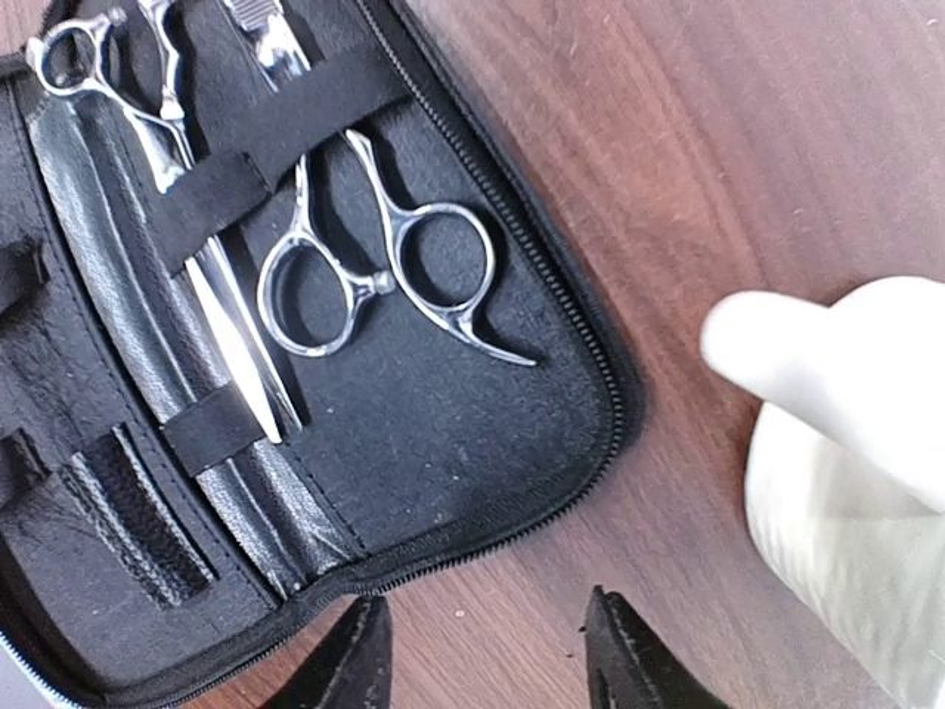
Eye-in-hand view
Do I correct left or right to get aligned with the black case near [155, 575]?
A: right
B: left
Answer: B
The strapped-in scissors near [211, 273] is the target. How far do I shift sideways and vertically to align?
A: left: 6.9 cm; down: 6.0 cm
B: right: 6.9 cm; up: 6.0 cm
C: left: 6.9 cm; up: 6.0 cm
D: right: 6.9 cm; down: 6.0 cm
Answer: C
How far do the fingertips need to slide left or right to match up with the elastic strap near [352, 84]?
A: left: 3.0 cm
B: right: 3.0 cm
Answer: A
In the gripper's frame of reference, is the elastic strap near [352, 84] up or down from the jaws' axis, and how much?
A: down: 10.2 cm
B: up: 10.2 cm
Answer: B
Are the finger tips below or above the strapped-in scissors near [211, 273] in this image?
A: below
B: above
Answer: A
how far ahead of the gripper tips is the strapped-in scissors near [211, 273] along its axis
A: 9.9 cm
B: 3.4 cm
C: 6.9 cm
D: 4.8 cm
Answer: D
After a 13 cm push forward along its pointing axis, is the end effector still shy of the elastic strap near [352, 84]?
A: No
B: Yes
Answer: A
